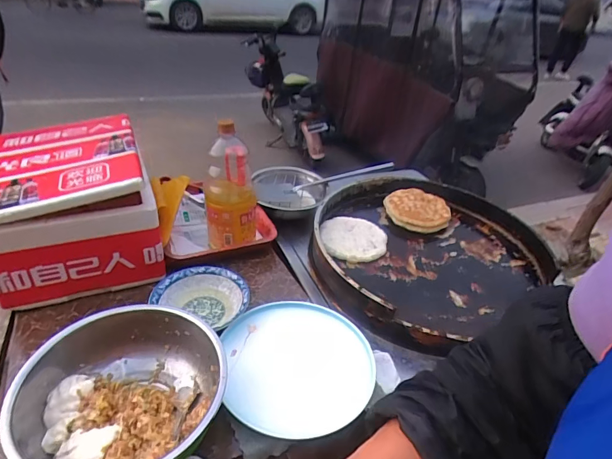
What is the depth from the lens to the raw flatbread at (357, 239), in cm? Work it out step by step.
Edges: (319, 236), (387, 243)
True size parallel to the image plane: about 16.4 cm
Size in pixels = sqrt((387 - 319)^2 + (243 - 236)^2) = 68 px
Focal length: about 390 px
Distance from the camera = focal length * true size / size in pixels = 390 * 16.4 / 68 = 94.1 cm
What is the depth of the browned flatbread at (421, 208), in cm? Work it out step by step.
Edges: (384, 198), (449, 223)
True size parallel to the image plane: about 18.7 cm
Size in pixels = sqrt((449 - 384)^2 + (223 - 198)^2) = 70 px
Distance from the camera = focal length * true size / size in pixels = 390 * 18.7 / 70 = 104.2 cm
